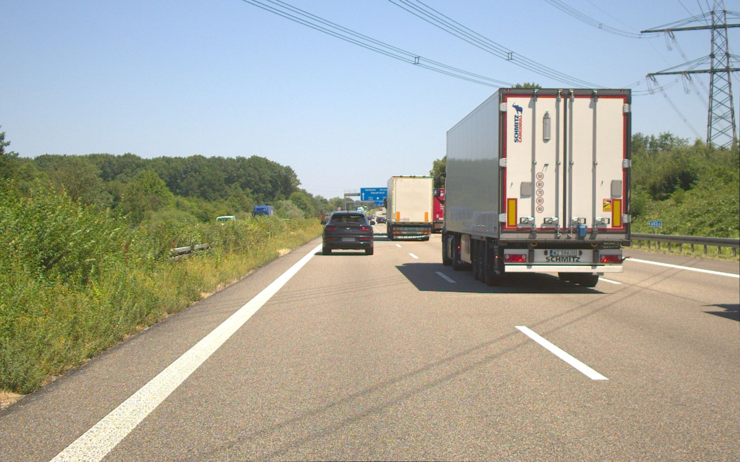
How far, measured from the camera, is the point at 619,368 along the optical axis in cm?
1329

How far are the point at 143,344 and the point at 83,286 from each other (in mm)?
1991

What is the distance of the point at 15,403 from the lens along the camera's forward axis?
419 inches

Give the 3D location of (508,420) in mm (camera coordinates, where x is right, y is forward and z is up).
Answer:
(1040, 9758, -1431)

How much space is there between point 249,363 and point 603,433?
5.10 metres

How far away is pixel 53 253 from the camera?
16689 mm

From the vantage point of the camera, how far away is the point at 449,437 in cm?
911

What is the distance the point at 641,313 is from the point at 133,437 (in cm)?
1293

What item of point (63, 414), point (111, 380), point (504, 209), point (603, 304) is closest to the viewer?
point (63, 414)

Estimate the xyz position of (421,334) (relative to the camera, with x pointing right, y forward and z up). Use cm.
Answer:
(69, 1690, -138)

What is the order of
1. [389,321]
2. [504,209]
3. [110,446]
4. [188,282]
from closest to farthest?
[110,446] < [389,321] < [188,282] < [504,209]

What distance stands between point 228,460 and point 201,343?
24.3 feet

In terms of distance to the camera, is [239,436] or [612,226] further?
[612,226]

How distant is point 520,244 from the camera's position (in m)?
24.7

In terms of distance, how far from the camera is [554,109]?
2465cm

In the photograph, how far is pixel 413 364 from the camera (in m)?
13.3

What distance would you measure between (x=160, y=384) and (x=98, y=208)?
29.2 ft

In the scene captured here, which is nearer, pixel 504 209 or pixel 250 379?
pixel 250 379

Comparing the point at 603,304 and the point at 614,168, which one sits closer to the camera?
the point at 603,304

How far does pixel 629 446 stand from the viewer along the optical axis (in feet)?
28.8

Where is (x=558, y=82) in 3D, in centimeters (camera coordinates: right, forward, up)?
(356, 2464, 266)

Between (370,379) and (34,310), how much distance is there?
3.69 metres

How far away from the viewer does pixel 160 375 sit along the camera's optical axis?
12.4 meters
